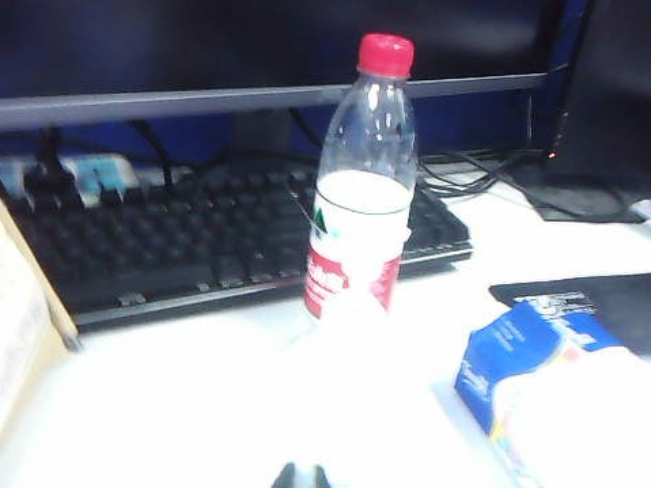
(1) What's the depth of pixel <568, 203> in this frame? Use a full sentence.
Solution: From the viewpoint of this photo, pixel <568, 203> is 70.2 cm away.
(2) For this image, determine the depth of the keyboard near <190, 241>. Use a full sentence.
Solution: Looking through the camera, the keyboard near <190, 241> is about 48.5 cm away.
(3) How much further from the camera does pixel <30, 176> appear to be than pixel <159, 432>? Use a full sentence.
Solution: The depth of pixel <30, 176> minus the depth of pixel <159, 432> comes out to 14.1 cm.
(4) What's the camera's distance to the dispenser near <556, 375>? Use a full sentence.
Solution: The distance between the camera and the dispenser near <556, 375> comes out to 35.5 cm.
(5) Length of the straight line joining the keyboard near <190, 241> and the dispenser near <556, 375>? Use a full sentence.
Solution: The 3D distance between the keyboard near <190, 241> and the dispenser near <556, 375> comes to 28.3 cm.
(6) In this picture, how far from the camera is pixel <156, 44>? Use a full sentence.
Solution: The range from the camera to pixel <156, 44> is 42.9 cm.
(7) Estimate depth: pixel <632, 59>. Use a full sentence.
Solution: In this image, the depth of pixel <632, 59> is roughly 64.0 cm.
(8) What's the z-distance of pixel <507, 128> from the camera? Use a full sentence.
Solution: Pixel <507, 128> has a depth from the camera of 81.4 cm.
